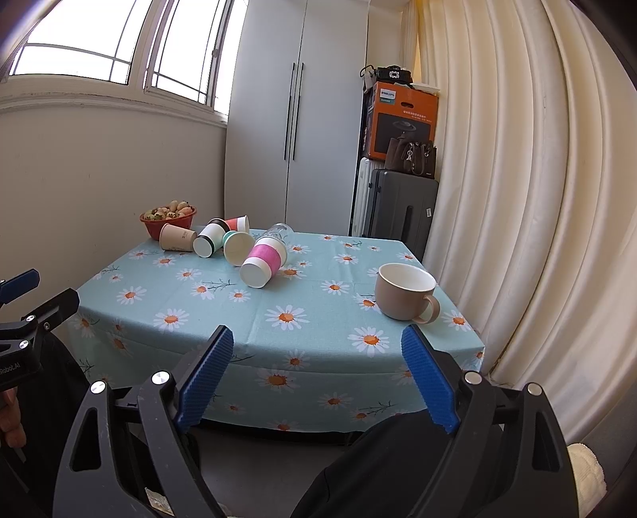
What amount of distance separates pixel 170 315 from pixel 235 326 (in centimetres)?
11.6

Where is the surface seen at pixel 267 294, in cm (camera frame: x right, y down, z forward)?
(-8.6, 5.3, 43.0)

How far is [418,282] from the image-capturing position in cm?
40.1

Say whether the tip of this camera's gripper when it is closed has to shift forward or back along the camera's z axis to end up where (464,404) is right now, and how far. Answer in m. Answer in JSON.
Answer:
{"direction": "back", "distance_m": 0.068}

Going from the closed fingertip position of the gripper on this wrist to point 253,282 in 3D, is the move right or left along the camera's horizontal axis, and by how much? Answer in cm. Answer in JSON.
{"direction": "left", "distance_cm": 11.6}

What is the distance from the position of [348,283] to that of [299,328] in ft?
0.573

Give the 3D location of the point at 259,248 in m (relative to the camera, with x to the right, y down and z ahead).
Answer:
(-0.108, -0.032, 0.461)

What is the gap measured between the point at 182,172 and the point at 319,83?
1.162 metres

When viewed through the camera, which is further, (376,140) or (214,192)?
(214,192)

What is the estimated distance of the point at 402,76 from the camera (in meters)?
1.163

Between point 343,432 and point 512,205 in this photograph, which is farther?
point 512,205

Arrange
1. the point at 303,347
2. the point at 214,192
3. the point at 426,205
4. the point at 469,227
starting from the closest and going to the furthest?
the point at 303,347, the point at 469,227, the point at 426,205, the point at 214,192

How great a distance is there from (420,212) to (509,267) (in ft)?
2.270

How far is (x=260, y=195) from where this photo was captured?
71.61 inches

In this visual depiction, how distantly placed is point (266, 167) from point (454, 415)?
1.889 meters

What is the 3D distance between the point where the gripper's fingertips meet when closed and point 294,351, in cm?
20.3

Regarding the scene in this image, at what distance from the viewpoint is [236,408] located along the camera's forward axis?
0.372m

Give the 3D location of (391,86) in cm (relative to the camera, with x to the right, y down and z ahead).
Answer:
(48.0, -113.2, 119.8)

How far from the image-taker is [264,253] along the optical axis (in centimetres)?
44.8

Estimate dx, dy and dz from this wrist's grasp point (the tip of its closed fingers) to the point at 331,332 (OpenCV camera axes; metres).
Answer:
(0.022, 0.063, 0.222)

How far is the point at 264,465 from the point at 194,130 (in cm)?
163.2

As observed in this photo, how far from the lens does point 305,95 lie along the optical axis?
1489 mm

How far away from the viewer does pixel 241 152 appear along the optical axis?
1.672m

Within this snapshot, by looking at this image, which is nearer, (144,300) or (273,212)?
(144,300)

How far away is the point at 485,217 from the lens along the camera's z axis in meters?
0.868

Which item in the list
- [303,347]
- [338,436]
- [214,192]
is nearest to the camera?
[303,347]

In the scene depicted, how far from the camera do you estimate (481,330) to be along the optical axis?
874mm
